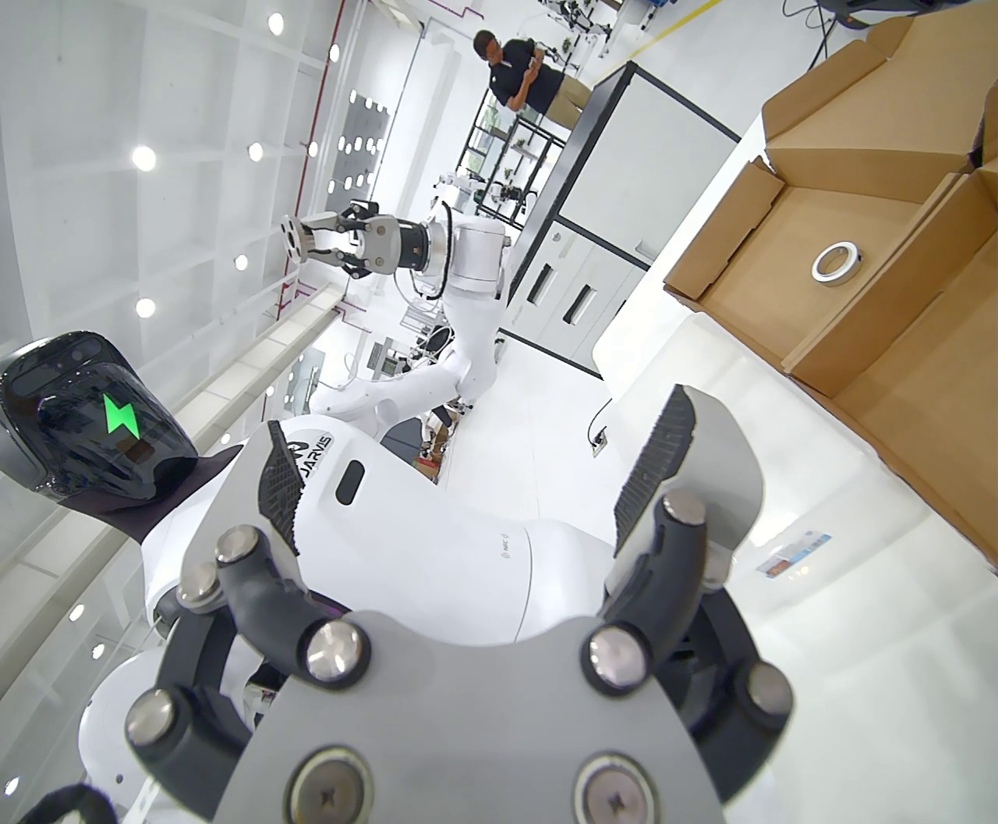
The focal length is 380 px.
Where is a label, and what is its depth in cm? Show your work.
Location: (791, 553)
Opposite edges: (763, 573), (820, 533)
Size in the image = sqrt((820 - 763)**2 + (573 - 533)**2) = 70 px
Physical size ~ 6.6 cm
Depth = focal length * physical size / size in the image = 380 * 6.6 / 70 = 35.8 cm
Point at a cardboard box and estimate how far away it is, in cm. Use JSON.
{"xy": [878, 333], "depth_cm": 31.5}
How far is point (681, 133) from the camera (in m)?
0.86
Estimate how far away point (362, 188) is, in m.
6.37
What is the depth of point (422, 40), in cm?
561.8
